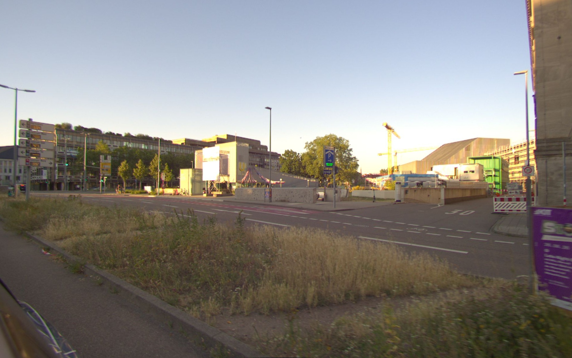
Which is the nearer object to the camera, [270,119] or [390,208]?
[390,208]

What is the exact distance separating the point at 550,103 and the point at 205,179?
3887cm

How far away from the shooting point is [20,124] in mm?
18398

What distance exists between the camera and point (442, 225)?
1307 centimetres

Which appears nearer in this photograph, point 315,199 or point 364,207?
point 364,207

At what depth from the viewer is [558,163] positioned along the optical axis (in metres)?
11.2

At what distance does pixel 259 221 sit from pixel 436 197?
33.1m

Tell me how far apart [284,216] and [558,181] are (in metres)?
11.3

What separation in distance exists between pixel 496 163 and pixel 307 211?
2619 inches

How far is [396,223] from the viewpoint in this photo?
1348 centimetres

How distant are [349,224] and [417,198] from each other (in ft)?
76.9

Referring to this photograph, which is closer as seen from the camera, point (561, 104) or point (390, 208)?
point (561, 104)

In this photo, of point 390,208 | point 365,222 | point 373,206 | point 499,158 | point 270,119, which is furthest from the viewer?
point 499,158

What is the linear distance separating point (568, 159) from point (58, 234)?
660 inches

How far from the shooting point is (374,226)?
465 inches

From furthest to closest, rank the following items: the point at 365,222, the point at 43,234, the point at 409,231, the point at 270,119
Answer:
the point at 270,119, the point at 365,222, the point at 409,231, the point at 43,234

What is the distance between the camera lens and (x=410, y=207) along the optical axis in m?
22.7

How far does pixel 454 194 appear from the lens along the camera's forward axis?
30039 millimetres

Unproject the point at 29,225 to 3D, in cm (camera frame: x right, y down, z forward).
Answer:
(-735, 135, 867)

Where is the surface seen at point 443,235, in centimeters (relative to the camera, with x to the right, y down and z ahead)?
(541, 187, 991)

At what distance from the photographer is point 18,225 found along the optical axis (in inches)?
336

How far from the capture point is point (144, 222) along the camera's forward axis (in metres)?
9.74

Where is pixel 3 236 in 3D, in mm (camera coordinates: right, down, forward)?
(-7713, 1582, 8234)
